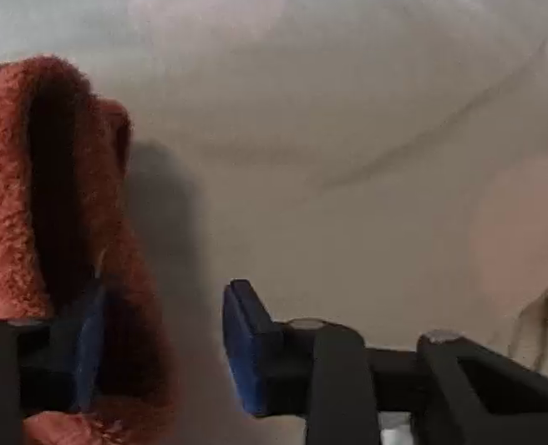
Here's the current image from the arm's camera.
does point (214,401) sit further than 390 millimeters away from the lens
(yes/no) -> No
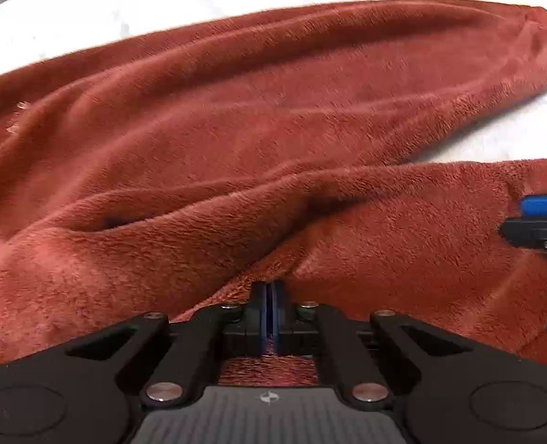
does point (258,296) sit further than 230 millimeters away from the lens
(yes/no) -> No
